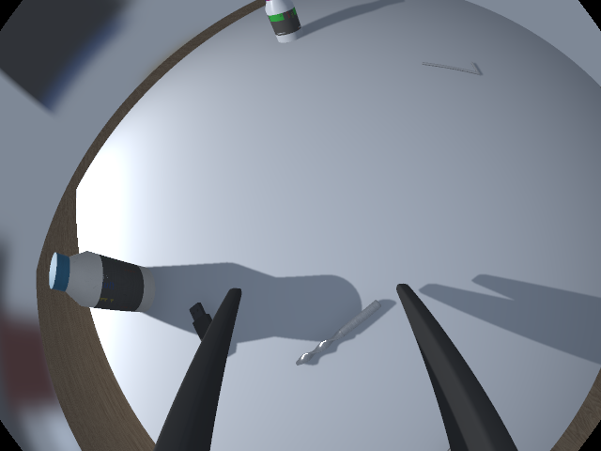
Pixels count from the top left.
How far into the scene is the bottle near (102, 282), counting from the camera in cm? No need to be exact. 13 cm.
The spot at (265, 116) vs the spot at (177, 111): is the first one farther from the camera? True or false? False.
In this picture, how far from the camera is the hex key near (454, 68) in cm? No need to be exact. 17 cm.
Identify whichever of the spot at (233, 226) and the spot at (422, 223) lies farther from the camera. The spot at (233, 226).
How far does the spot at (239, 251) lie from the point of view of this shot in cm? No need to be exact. 17 cm.
